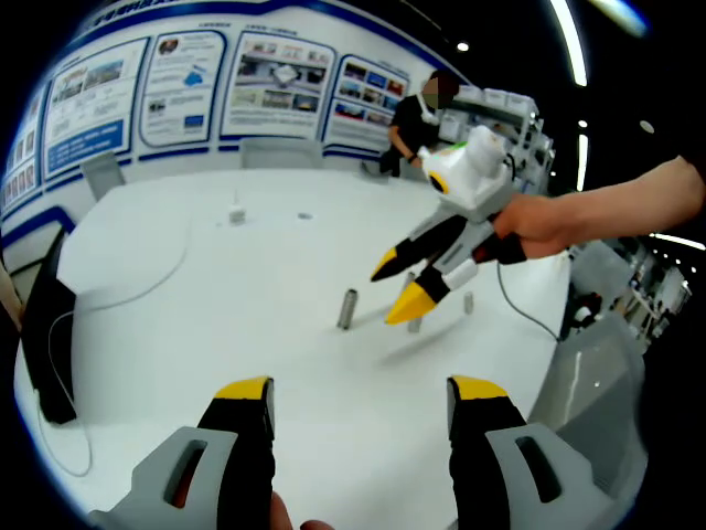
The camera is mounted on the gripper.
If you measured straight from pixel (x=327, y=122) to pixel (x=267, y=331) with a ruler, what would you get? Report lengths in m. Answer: 2.355
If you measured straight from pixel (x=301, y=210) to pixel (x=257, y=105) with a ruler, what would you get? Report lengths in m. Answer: 1.747
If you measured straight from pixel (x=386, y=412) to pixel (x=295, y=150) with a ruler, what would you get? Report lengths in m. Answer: 1.131
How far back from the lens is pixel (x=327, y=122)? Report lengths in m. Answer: 2.007
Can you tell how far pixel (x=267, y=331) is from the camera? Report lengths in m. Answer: 0.256
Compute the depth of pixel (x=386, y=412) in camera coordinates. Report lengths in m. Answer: 0.203
